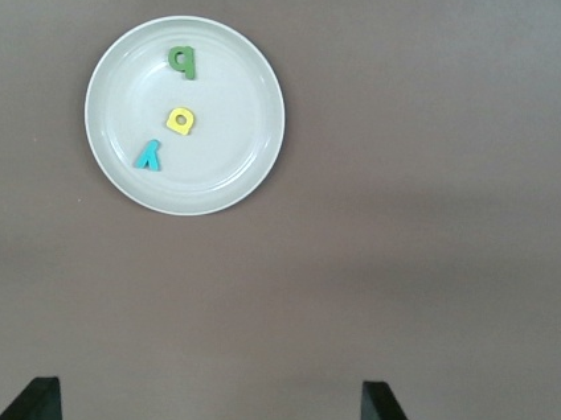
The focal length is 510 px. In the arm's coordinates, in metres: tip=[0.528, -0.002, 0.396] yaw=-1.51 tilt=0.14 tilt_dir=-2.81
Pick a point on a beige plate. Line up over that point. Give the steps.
Beige plate: pixel (233, 152)
Where the gripper would land: (221, 173)
Gap right in the image ≈ 0.013 m
Gap up in the image ≈ 0.021 m
Image right, in the arm's axes = (cos(yaw), sin(yaw)) = (cos(-1.51), sin(-1.51)) = (0.061, -0.998)
Image up, in the arm's axes = (-sin(yaw), cos(yaw)) = (0.998, 0.061)
Move = gap right * image right + gap up * image up = 0.013 * (0.061, -0.998) + 0.021 * (0.998, 0.061) = (0.022, -0.012) m
Target = tip + move = (0.528, -0.002) + (0.022, -0.012) = (0.550, -0.014) m
Length of the move = sqrt(0.022^2 + (-0.012)^2) = 0.025 m
Already lined up (within 0.02 m)? 0.025 >= 0.02, so no
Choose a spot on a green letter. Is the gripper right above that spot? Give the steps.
Green letter: pixel (180, 60)
Where the gripper would land: (221, 173)
Gap right in the image ≈ -0.038 m
Gap up in the image ≈ 0.117 m
Image right, in the arm's axes = (cos(yaw), sin(yaw)) = (cos(-1.51), sin(-1.51)) = (0.061, -0.998)
Image up, in the arm's axes = (-sin(yaw), cos(yaw)) = (0.998, 0.061)
Move = gap right * image right + gap up * image up = -0.038 * (0.061, -0.998) + 0.117 * (0.998, 0.061) = (0.114, 0.045) m
Target = tip + move = (0.528, -0.002) + (0.114, 0.045) = (0.642, 0.043) m
Length of the move = sqrt(0.114^2 + 0.045^2) = 0.123 m
Lined up (within 0.02 m)? 0.123 >= 0.02, so no
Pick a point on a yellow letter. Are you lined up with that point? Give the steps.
Yellow letter: pixel (180, 122)
Where the gripper would land: (221, 173)
Gap right in the image ≈ -0.041 m
Gap up in the image ≈ 0.055 m
Image right, in the arm's axes = (cos(yaw), sin(yaw)) = (cos(-1.51), sin(-1.51)) = (0.061, -0.998)
Image up, in the arm's axes = (-sin(yaw), cos(yaw)) = (0.998, 0.061)
Move = gap right * image right + gap up * image up = -0.041 * (0.061, -0.998) + 0.055 * (0.998, 0.061) = (0.052, 0.044) m
Target = tip + move = (0.528, -0.002) + (0.052, 0.044) = (0.580, 0.042) m
Length of the move = sqrt(0.052^2 + 0.044^2) = 0.068 m
Lined up (within 0.02 m)? 0.068 >= 0.02, so no
